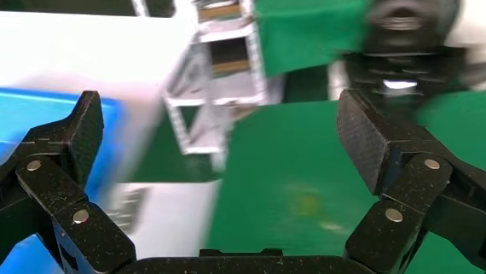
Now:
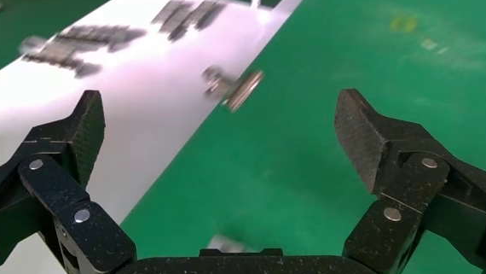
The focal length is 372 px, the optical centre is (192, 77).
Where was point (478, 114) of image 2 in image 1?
out of view
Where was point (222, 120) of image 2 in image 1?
out of view
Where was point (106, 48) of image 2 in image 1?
hidden
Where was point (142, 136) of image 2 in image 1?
out of view
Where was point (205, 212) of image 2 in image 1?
out of view
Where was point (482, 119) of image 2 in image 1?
out of view
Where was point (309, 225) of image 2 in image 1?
out of view
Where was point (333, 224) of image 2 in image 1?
out of view
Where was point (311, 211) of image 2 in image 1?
out of view
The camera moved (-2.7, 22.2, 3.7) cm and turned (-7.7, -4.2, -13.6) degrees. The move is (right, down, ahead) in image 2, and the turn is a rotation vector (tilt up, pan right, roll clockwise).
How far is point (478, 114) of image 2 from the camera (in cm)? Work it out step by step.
In image 1: out of view, so can't triangulate
Depth ≈ 40.8 cm
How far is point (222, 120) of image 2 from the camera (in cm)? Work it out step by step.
In image 1: out of view, so can't triangulate
Depth ≈ 43.4 cm
